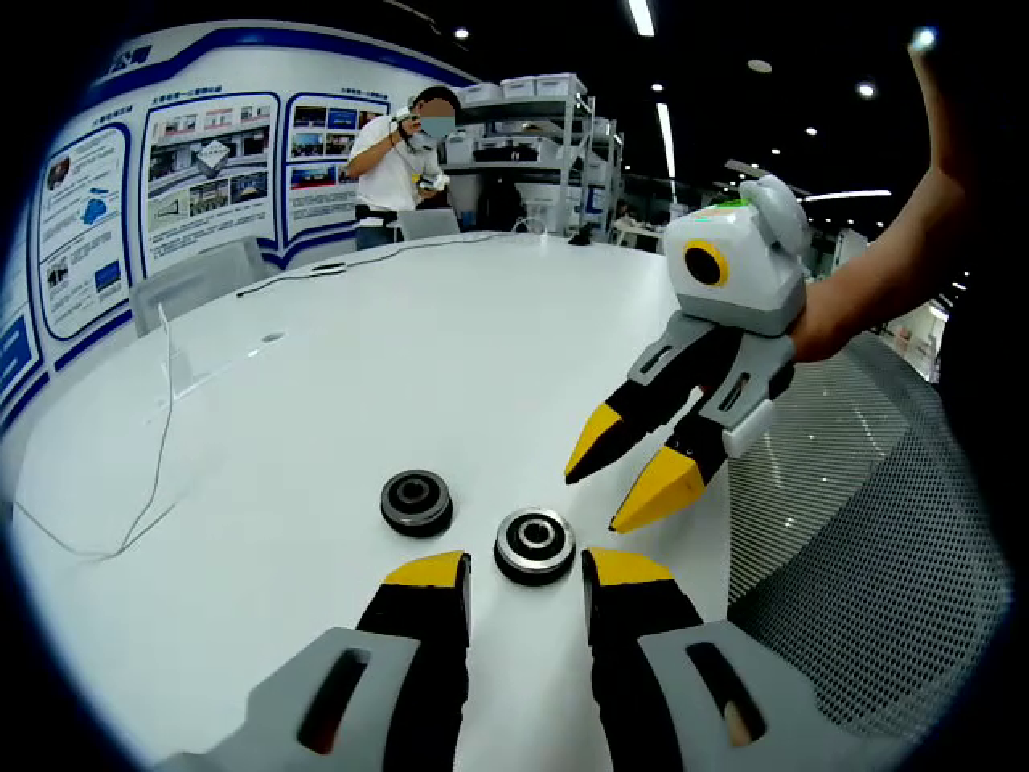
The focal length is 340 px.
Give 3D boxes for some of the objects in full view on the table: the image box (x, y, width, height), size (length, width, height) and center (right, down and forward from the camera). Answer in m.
- black metal bearing: [494, 507, 80, 78]; [0.040, 0.040, 0.022]; [0.011, 0.088, 0.169] m
- black metal bearing: [381, 470, 72, 67]; [0.041, 0.039, 0.022]; [-0.058, 0.072, 0.191] m

